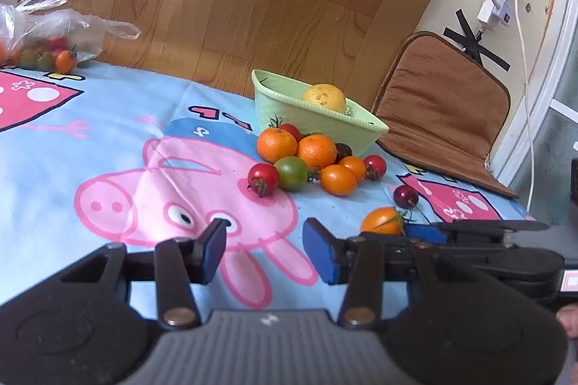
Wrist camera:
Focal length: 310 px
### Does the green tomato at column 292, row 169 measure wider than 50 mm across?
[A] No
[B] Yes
[A] No

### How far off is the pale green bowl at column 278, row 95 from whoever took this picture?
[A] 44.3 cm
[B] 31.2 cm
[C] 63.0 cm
[B] 31.2 cm

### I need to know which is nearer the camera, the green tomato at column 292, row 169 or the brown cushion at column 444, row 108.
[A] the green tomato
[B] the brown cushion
[A] the green tomato

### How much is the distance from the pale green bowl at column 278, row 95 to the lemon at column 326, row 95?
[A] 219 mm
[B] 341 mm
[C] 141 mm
[C] 141 mm

